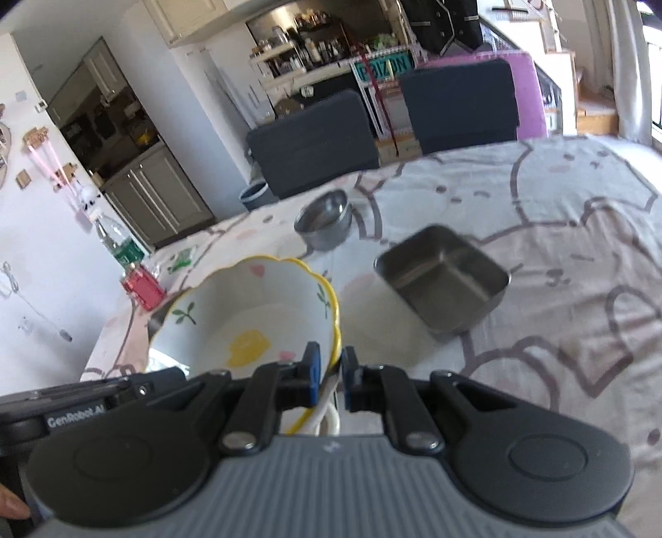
[request] nearer the camera? point 372,81 or point 186,171
Answer in a sentence.
[reply] Point 372,81 is in front.
[request] Let me check the distance from point 89,347 to point 475,152. Round it. Tell me briefly.
[reply] About 1.33 meters.
[request] How far from the camera would you say point 217,395 is? Round it. Answer in a sentence.
[reply] Its depth is about 0.07 meters.
[request] is point 475,152 more distant from the lens than point 89,347
[reply] no
[request] Is point 239,56 further away from the camera than point 353,142?
[reply] yes
